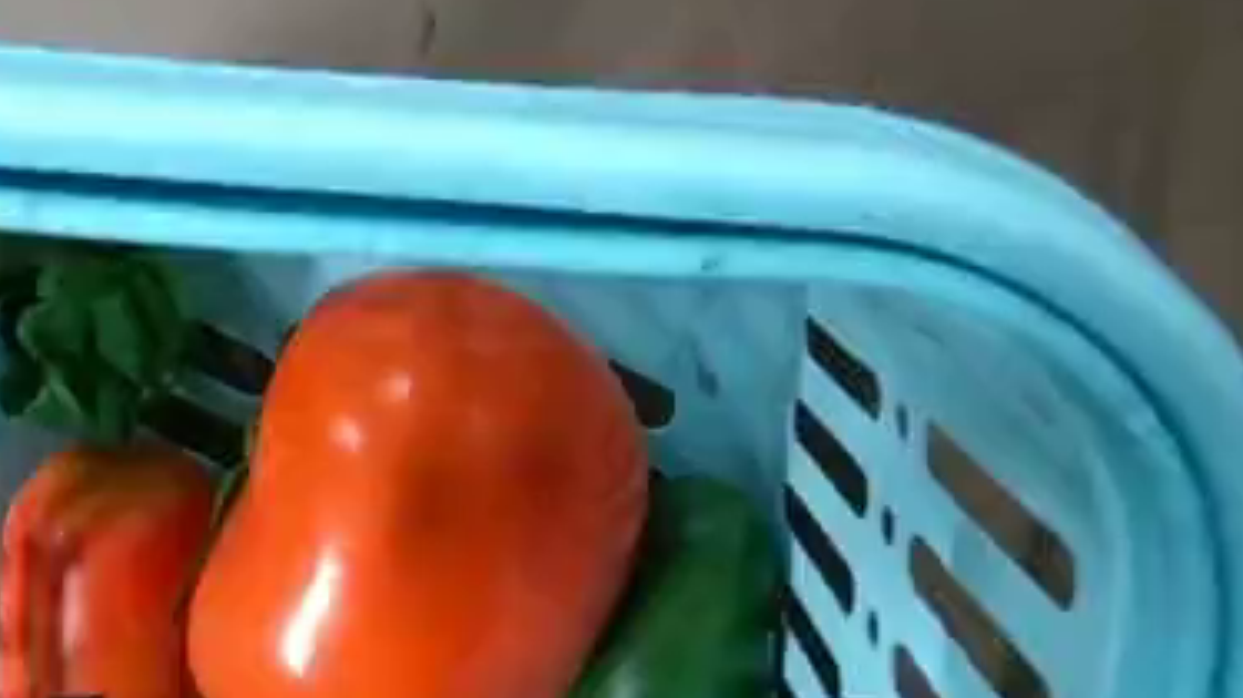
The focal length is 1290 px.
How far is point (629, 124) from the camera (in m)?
0.11
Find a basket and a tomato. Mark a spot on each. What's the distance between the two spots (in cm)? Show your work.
Basket: at (1031, 480), depth: about 14.4 cm
Tomato: at (427, 546), depth: about 19.4 cm
Offset in the image plane: about 7.5 cm
Depth offset = 19.4 - 14.4 = 5.0 cm
Total distance = sqrt(offset in the image plane^2 + depth offset^2) = sqrt(7.5^2 + 5.0^2) = 9.0 cm
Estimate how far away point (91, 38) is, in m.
0.25
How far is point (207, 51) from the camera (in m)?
0.25
